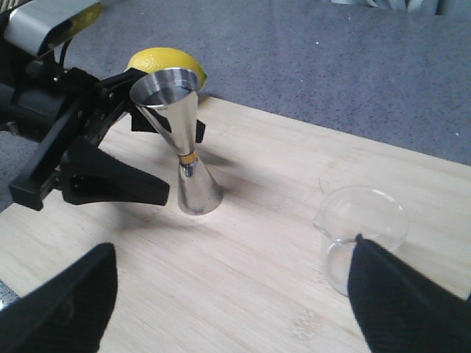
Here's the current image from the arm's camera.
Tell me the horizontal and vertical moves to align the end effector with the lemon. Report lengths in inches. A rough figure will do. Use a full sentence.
The horizontal and vertical correction to target the lemon is 4 inches left and 2 inches up.

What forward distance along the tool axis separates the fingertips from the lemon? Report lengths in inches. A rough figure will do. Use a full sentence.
Along the tool axis, the lemon sits beyond the tool tip by 12 inches.

